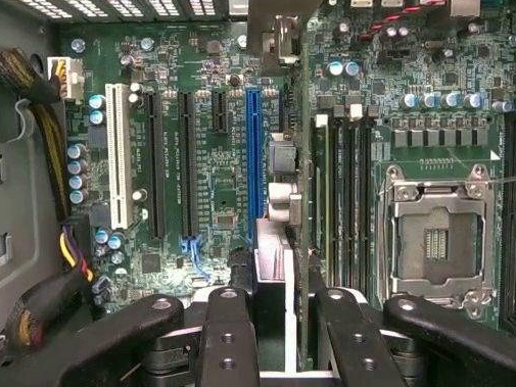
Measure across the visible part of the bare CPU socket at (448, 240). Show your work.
Real span ≈ 7.5 cm
Endpoints: (378, 240), (493, 241)
Span in pixels = √((493 - 378)² + (241 - 240)²) = 115 px
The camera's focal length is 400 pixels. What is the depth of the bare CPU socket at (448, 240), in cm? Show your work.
Distance = focal length × real span / span in pixels = 400 × 7.5 / 115 = 26.1 cm
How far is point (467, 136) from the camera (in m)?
0.247
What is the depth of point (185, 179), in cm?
24.7
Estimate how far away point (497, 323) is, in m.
0.262
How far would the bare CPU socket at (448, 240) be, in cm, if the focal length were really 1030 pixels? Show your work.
Distance = focal length × real span / span in pixels = 1030 × 7.5 / 115 = 67.2 cm
